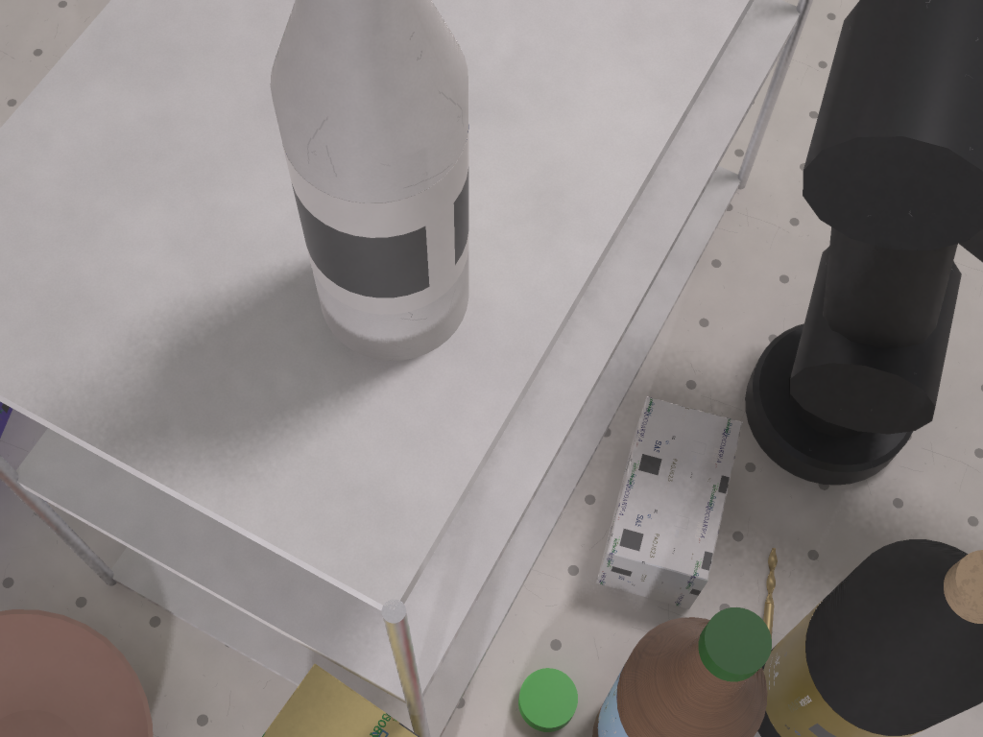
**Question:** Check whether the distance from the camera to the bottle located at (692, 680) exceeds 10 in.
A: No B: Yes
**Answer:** B

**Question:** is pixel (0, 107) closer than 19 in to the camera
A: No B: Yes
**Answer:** A

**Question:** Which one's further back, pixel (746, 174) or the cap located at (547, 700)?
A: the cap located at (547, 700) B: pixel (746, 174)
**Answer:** B

